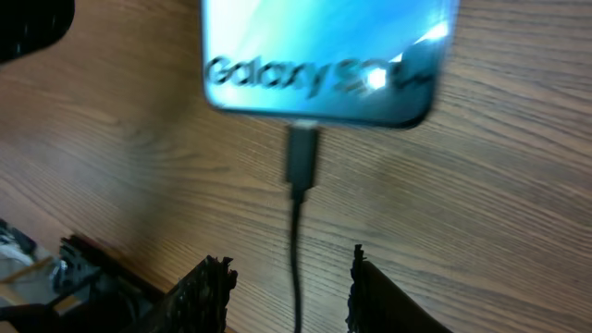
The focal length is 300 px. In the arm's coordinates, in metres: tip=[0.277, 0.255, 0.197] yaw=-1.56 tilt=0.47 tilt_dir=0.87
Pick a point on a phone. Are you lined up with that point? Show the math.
Phone: at (327, 60)
Spot straight below the gripper: (371, 176)
Gap right in the picture ≈ 0.009 m (measured in the arm's xy plane; from this camera angle, the point appears left of the landing spot)
Gap up in the picture ≈ 0.066 m
Picture right, in the arm's axes = (cos(yaw), sin(yaw)) = (cos(-1.56), sin(-1.56)) = (0.011, -1.000)
Picture up, in the arm's axes = (-sin(yaw), cos(yaw)) = (1.000, 0.011)
Move = gap right × picture right + gap up × picture up = 0.009 × (0.011, -1.000) + 0.066 × (1.000, 0.011) = (0.066, -0.008) m
New position = tip + move = (0.277, 0.255) + (0.066, -0.008) = (0.343, 0.247) m
Distance to move = √(0.066² + (-0.008)²) = 0.066 m
Lined up (within 0.02 m)? 0.066 ≥ 0.02, so no
